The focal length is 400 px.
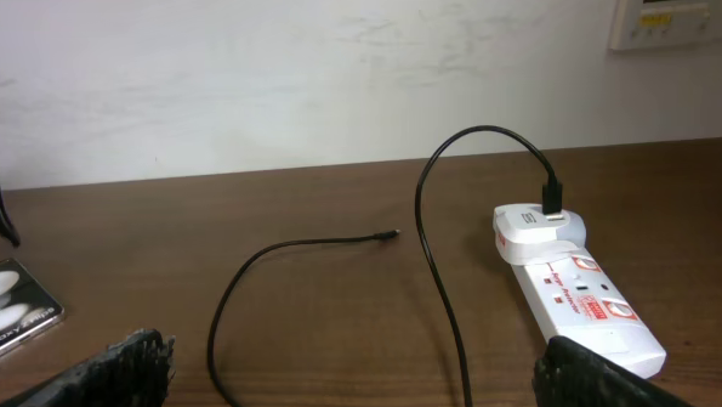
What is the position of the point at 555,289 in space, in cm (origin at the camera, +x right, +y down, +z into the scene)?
(15.3, 6.8, 31.0)

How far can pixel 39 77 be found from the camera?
575 mm

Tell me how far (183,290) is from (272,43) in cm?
35.1

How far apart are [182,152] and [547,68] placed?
563 mm

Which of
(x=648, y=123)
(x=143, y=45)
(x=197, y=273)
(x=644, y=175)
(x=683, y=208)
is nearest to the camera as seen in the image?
(x=197, y=273)

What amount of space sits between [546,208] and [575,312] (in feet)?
0.31

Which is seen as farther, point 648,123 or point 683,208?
point 648,123

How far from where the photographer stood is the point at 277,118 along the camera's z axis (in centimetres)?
59.8

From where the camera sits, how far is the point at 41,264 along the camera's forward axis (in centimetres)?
45.5

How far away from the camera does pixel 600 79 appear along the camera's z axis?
560 mm

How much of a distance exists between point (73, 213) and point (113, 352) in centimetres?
61.7

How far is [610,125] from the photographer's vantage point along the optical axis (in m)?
0.59

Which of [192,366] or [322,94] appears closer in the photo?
[192,366]

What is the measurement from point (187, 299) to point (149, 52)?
379mm

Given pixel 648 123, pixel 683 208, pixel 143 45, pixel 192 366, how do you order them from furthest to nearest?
pixel 648 123
pixel 143 45
pixel 683 208
pixel 192 366

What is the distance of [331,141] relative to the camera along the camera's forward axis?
61.4cm

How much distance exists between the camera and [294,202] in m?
0.54

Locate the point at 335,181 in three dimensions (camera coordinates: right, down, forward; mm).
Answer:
(-37, -32, 580)

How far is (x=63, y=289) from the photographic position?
0.41 m

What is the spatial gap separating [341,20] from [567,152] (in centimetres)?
38.5

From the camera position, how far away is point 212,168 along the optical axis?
25.15 inches

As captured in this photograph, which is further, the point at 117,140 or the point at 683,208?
the point at 117,140

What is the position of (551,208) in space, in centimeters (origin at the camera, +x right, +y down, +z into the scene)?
(16.5, 0.4, 34.2)
